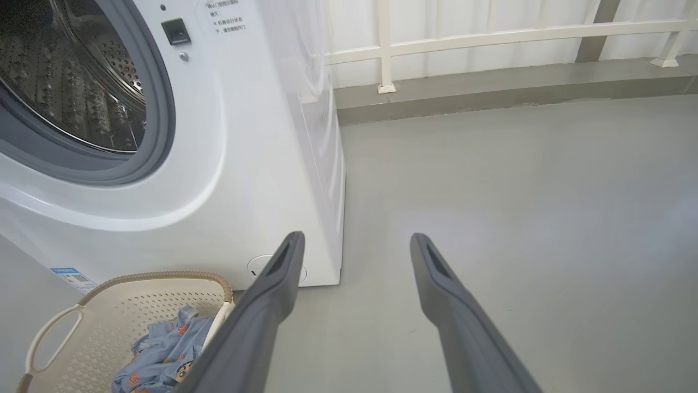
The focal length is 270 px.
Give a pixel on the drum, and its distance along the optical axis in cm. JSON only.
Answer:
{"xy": [65, 82], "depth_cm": 43.6}

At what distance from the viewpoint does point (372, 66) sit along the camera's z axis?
3.388 feet

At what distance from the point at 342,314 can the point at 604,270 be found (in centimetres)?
49.2

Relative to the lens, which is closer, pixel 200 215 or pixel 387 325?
pixel 200 215

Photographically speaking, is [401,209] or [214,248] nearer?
[214,248]

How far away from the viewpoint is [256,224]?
40.5cm

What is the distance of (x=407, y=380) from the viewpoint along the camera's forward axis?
0.401m

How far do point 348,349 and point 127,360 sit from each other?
42.1cm

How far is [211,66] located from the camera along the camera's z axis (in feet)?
0.886

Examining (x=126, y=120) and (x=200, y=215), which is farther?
(x=126, y=120)

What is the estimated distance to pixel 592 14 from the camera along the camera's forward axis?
87.0cm

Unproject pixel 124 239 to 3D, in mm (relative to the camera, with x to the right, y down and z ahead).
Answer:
(-373, 76, 432)

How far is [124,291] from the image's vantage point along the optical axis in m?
0.462

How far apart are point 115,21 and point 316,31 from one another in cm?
29.4

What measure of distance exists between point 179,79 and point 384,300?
466 mm

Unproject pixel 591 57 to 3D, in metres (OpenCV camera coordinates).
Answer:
(0.977, -0.551, 1.026)

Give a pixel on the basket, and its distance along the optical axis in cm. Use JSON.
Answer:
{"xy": [158, 275], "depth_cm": 44.9}

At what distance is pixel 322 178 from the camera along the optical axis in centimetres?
41.6

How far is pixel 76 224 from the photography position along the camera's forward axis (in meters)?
0.410
